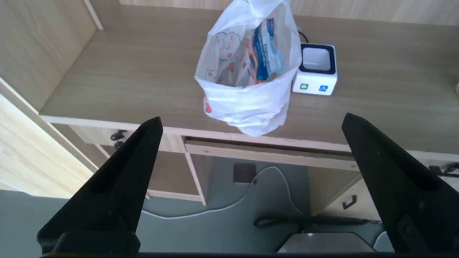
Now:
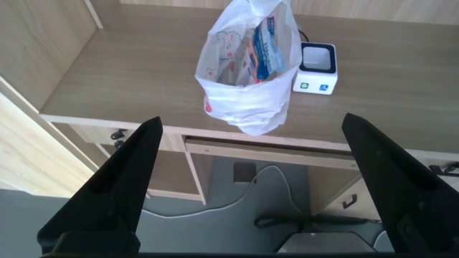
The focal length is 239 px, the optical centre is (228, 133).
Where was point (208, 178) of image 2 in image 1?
[208, 178]
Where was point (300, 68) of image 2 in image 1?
[300, 69]
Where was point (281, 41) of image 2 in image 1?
[281, 43]
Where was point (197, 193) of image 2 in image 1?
[197, 193]
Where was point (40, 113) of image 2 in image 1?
[40, 114]
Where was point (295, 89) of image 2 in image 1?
[294, 90]
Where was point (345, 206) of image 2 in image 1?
[345, 207]
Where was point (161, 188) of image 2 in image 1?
[161, 188]
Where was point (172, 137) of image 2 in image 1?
[172, 138]
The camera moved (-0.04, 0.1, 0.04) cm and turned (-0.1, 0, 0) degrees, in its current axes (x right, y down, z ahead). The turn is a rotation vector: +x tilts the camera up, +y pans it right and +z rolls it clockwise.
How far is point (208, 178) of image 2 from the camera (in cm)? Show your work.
Same point in image 1: (208, 178)
Lens distortion: small
With the camera's turn undone = (208, 178) rotated by (0.1, 0, 0) degrees = (208, 178)
Parallax in x = 208 - 208 = 0 px, too small to triangulate
Depth ≈ 108.3 cm
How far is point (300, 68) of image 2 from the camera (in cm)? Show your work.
Same point in image 1: (300, 69)
Lens distortion: small
With the camera's turn undone = (300, 69) rotated by (0.1, 0, 0) degrees = (300, 69)
Parallax in y = 69 - 68 = 1 px, too small to triangulate
Depth ≈ 52.6 cm
